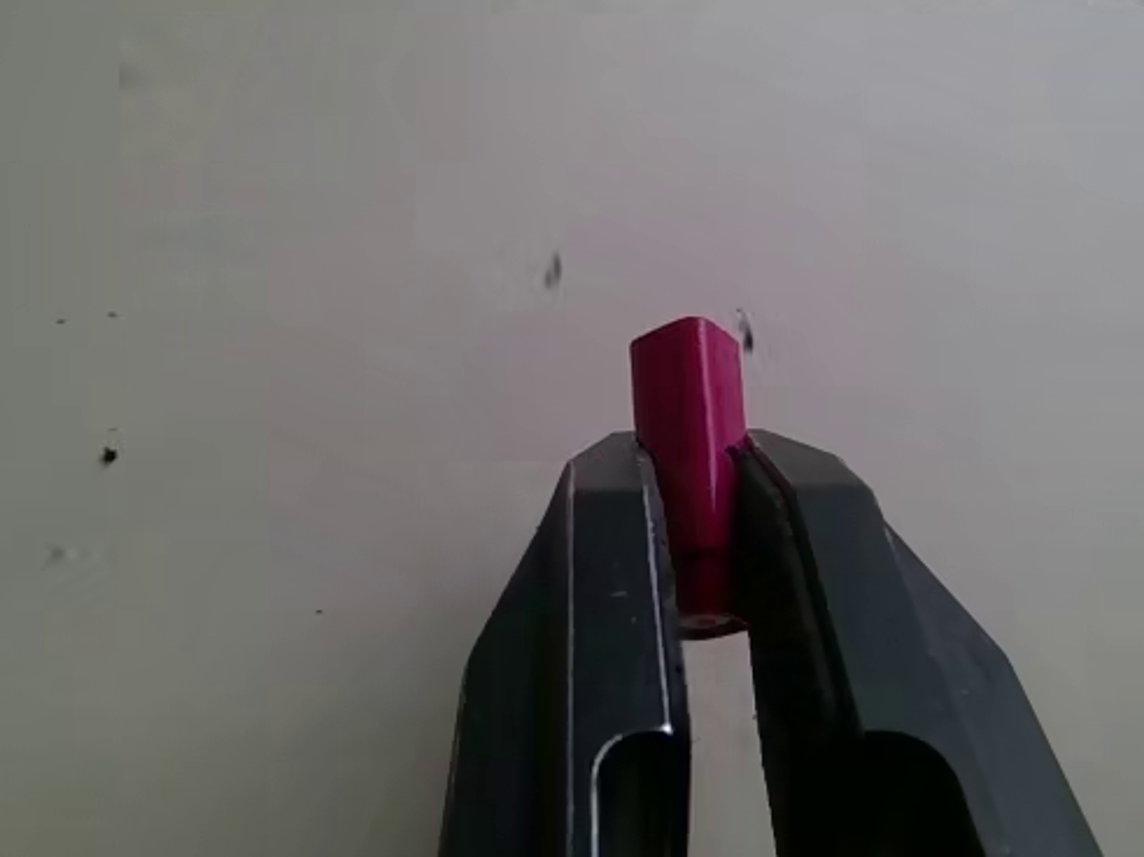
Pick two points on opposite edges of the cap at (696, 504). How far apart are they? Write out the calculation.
Physical size ≈ 3.3 cm
Edge pixels: (681, 317), (707, 633)
Size in pixels = √((707 - 681)² + (633 - 317)²) = 317 px
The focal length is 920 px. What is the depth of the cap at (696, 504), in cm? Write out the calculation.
Distance from the camera = focal length · physical size / size in pixels = 920 · 3.3 / 317 = 9.6 cm
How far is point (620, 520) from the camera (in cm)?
7.4
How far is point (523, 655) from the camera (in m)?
0.066
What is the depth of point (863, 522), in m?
0.073
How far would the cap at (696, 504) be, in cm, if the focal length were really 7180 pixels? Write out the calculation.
Distance from the camera = focal length · physical size / size in pixels = 7180 · 3.3 / 317 = 74.7 cm
